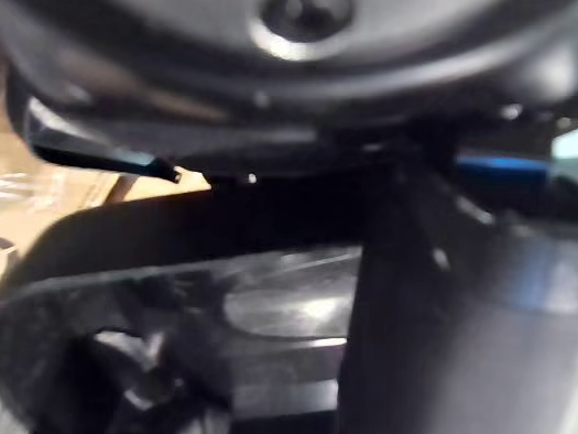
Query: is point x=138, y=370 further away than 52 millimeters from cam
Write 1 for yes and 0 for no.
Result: 1
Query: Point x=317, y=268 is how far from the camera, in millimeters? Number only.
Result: 93
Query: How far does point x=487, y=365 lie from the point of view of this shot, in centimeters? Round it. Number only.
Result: 5
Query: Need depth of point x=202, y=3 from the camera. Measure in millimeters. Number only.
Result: 44
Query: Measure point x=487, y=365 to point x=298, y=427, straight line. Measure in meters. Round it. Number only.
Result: 0.10
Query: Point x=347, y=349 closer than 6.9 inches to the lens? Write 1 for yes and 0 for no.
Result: 1
